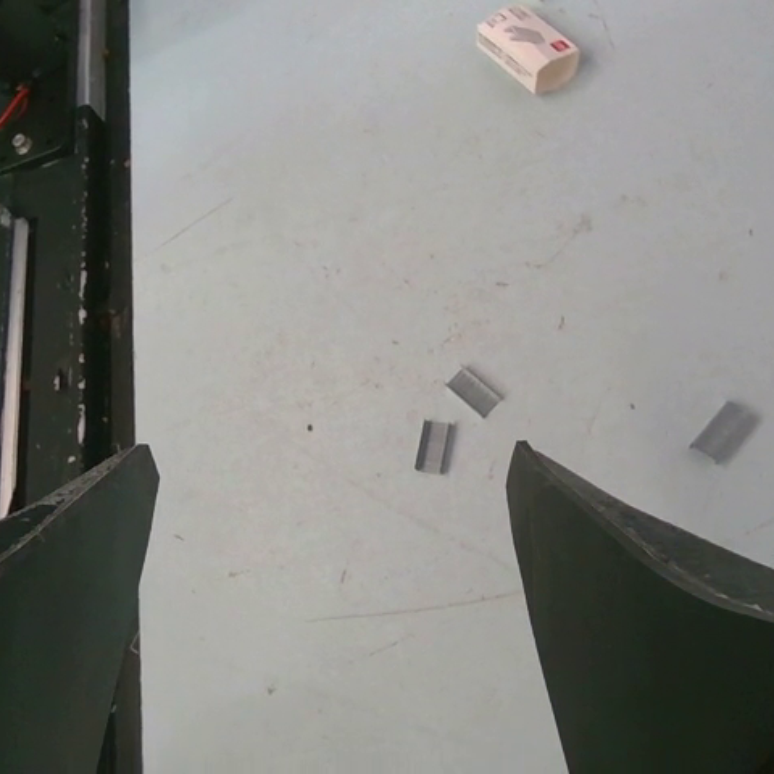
The arm's lateral step to align the jaws with the small labelled box at <537, 55> is 111 mm right.
From the lens, the small labelled box at <537, 55> is about 375 mm away.
